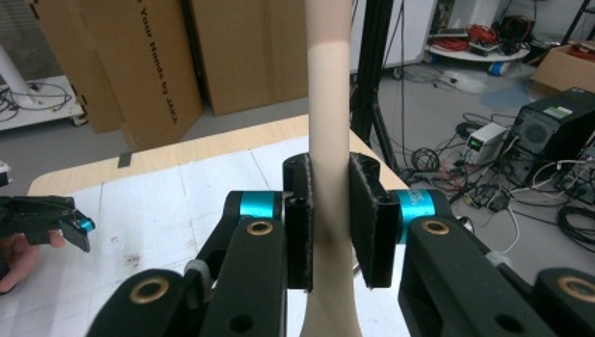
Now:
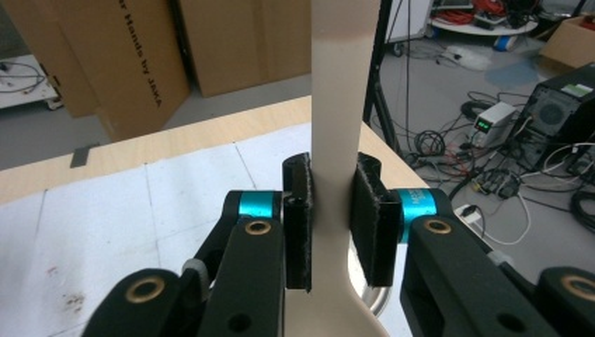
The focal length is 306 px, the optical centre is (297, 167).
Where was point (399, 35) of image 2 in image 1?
[394, 61]
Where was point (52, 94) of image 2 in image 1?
[78, 112]
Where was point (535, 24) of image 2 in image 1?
[527, 51]
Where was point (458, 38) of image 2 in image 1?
[454, 64]
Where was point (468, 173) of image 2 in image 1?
[460, 188]
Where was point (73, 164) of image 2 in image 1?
[120, 165]
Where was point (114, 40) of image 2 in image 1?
[140, 64]
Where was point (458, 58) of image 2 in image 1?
[454, 82]
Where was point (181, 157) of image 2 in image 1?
[207, 160]
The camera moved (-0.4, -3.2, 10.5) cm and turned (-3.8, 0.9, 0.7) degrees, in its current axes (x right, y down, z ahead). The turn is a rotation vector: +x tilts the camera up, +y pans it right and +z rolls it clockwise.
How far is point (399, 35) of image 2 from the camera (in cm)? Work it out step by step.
In image 1: (394, 61)
Lens distortion: small
With the camera's turn undone = (394, 61) rotated by (3.8, -0.9, -0.7) degrees = (390, 37)
Parallax in x = 390 − 399 = -9 px, too small to triangulate
Depth by eye ≈ 214.7 cm
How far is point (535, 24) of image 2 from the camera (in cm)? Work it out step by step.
In image 1: (527, 51)
Lens distortion: small
With the camera's turn undone = (527, 51) rotated by (3.8, -0.9, -0.7) degrees = (524, 26)
Parallax in x = 524 − 535 = -11 px
Pixels from centre = 524 − 297 = 227 px
Depth = (focal length × move right − pixels from centre × move ahead) ÷ parallax = (306 × (-0.4) − 227 × 10.5) ÷ (-11) = (-122.4 − 2383.5) ÷ (-11) = -2505.9 ÷ (-11) = 227.8 cm
